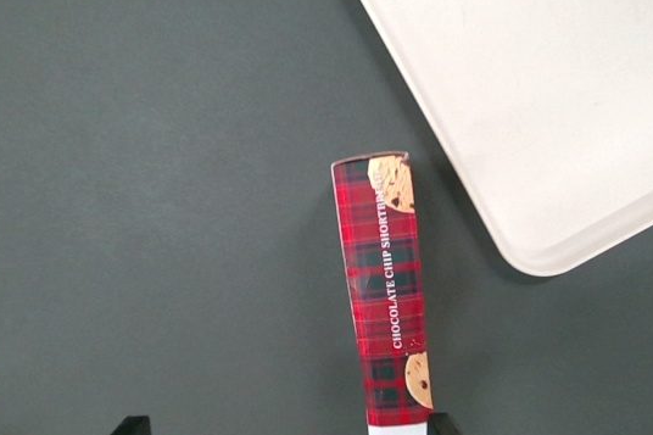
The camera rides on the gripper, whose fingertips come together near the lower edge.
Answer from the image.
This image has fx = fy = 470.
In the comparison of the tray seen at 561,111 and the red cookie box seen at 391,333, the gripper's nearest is the red cookie box.
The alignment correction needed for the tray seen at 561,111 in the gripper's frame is 170 mm right and 127 mm up.
